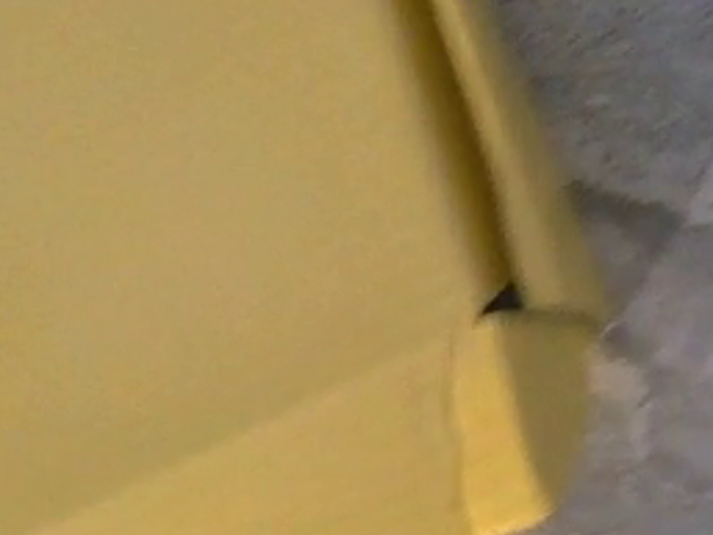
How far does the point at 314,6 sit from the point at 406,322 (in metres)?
0.052

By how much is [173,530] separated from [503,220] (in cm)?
7.7

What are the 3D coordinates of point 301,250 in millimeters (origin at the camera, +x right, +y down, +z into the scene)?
(-8, -2, 171)

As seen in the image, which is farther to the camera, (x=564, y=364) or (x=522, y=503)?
(x=564, y=364)

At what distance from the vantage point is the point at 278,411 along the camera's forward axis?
0.170m

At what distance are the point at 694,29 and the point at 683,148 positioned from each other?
1.9cm

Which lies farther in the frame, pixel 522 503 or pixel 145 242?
pixel 145 242

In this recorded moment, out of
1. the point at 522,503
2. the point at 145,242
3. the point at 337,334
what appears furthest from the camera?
the point at 145,242

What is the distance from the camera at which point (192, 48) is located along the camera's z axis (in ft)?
0.620

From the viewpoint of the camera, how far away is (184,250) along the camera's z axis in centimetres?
18.6

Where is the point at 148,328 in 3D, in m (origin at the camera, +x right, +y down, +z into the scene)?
(-0.035, 0.011, 0.189)

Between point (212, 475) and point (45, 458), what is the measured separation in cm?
4.1

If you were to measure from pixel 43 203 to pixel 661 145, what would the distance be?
0.366ft

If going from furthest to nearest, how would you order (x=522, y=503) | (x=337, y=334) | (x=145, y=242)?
(x=145, y=242) > (x=337, y=334) > (x=522, y=503)

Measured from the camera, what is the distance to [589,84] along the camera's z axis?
0.604ft

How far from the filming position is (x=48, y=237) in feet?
0.677

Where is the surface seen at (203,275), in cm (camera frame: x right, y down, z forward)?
(-2.5, 0.2, 18.3)

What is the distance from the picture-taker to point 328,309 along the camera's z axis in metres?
0.166

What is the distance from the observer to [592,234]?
7.10 inches

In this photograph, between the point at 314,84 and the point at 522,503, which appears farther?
the point at 314,84

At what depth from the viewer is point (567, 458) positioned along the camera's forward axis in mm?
157

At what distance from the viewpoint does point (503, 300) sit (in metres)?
0.152
